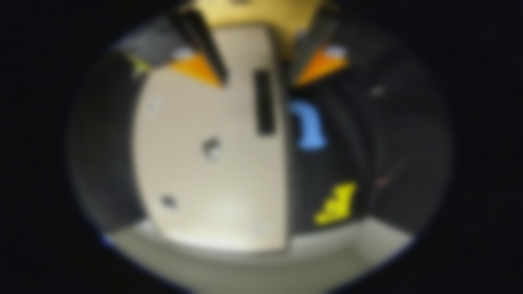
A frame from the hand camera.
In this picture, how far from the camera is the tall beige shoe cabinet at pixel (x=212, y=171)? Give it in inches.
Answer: About 9.4 inches.
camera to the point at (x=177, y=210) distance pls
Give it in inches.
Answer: I'd estimate 8.9 inches.
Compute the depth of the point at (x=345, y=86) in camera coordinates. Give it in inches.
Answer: The point at (x=345, y=86) sits about 26.0 inches away.
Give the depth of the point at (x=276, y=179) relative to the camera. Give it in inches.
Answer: It's 9.6 inches away.
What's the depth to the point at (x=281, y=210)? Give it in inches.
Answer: Depth: 9.5 inches.
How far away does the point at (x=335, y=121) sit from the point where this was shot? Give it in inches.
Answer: I'd estimate 26.6 inches.
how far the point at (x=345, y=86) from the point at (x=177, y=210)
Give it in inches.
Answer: The distance is about 41.2 inches.
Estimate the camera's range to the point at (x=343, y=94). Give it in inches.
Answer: It's about 26.1 inches away.
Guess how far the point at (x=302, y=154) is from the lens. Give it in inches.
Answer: Somewhere near 27.1 inches.
